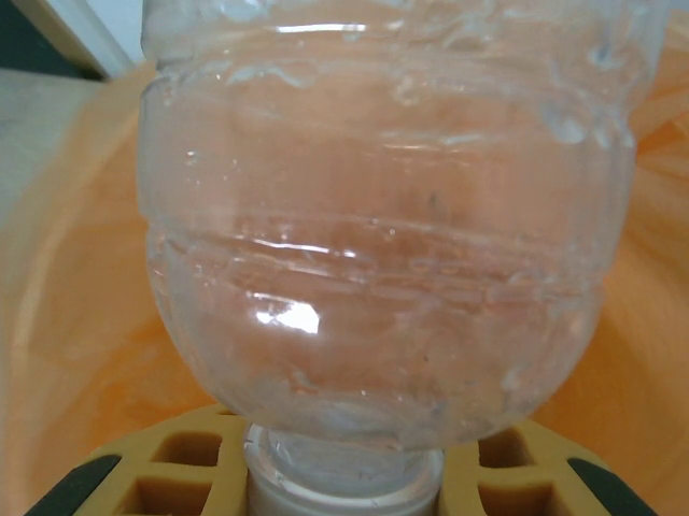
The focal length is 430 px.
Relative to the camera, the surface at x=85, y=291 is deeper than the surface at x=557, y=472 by 10.1 centimetres.
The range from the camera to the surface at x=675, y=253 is 18.7 centimetres.
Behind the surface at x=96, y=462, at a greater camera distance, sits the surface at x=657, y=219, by 12.9 centimetres.
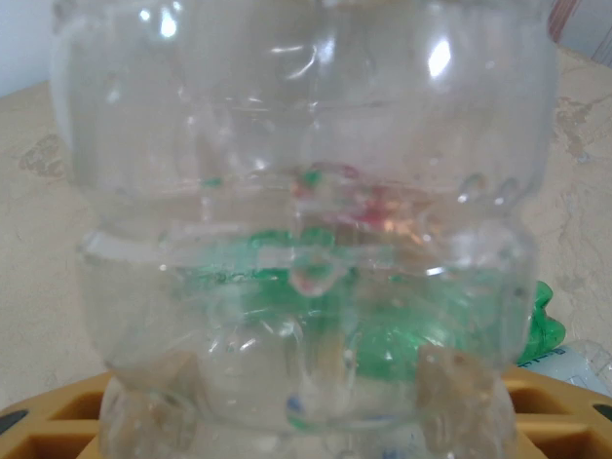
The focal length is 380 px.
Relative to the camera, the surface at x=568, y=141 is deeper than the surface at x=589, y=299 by 10.3 centimetres.
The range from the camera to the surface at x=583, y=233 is 34.4 centimetres.
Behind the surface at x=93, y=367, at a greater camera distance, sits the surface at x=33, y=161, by 12.6 centimetres.
